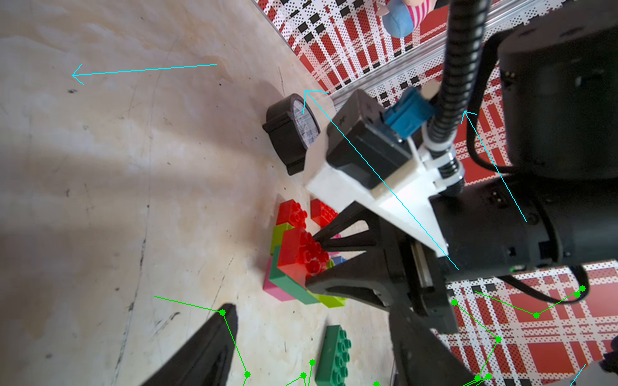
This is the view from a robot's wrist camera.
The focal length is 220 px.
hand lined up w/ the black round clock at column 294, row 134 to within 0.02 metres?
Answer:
no
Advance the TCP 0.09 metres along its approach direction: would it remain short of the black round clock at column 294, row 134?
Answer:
yes
